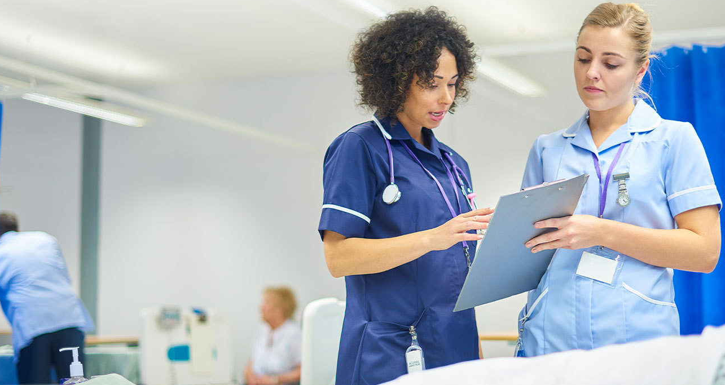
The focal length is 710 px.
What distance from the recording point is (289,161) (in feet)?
23.9

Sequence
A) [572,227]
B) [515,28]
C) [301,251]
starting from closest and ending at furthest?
[572,227] < [515,28] < [301,251]

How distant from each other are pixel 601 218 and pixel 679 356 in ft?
1.69

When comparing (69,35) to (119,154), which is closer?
(69,35)

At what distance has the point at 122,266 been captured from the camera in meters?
7.77

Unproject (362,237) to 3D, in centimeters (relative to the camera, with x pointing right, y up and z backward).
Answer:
(0, -10, -155)

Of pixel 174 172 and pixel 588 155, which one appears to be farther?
pixel 174 172

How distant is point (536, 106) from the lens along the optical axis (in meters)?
6.31

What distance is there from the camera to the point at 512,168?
6332 millimetres

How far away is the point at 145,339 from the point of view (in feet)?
17.9

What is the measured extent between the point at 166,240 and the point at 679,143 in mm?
6874

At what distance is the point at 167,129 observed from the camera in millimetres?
7801

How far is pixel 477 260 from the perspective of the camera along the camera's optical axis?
133 centimetres

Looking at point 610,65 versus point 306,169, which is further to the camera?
point 306,169

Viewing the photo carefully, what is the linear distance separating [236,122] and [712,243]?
6.53 m

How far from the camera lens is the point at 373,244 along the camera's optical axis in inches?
57.8

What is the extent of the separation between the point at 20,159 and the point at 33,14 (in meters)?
2.38

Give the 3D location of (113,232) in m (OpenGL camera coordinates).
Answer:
(-2.70, -0.43, -7.83)

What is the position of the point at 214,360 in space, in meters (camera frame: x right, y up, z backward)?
(-1.21, -1.38, -5.89)

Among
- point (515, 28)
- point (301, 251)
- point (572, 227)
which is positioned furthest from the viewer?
point (301, 251)

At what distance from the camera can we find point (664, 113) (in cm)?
451

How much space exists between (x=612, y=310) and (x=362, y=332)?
0.53 meters

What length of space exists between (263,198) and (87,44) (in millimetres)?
2198
